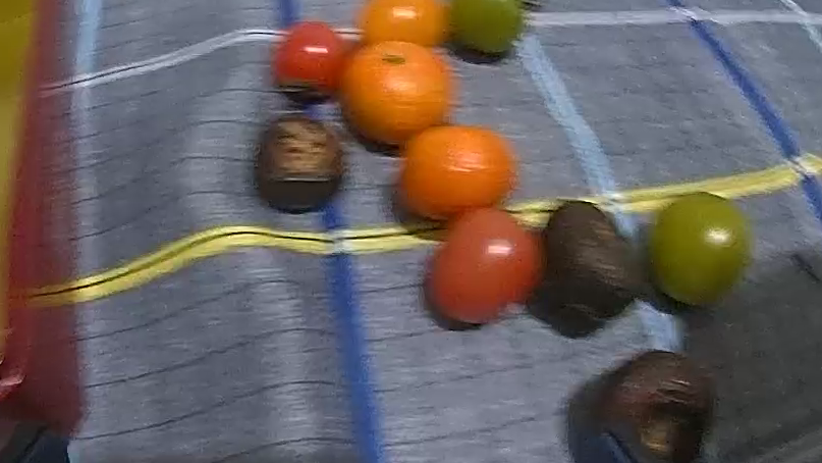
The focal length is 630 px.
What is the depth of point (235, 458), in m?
0.162
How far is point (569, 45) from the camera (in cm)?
26.0
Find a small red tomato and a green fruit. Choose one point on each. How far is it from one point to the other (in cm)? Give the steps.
Small red tomato: at (485, 270), depth ≈ 17.1 cm
Green fruit: at (700, 243), depth ≈ 16.8 cm
Difference in the image plane ≈ 7.1 cm
Depth difference = 17.1 - 16.8 = 0.3 cm
Straight-line distance = sqrt(difference in the image plane^2 + depth difference^2) = sqrt(7.1^2 + 0.3^2) = 7.1 cm
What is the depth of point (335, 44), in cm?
22.8
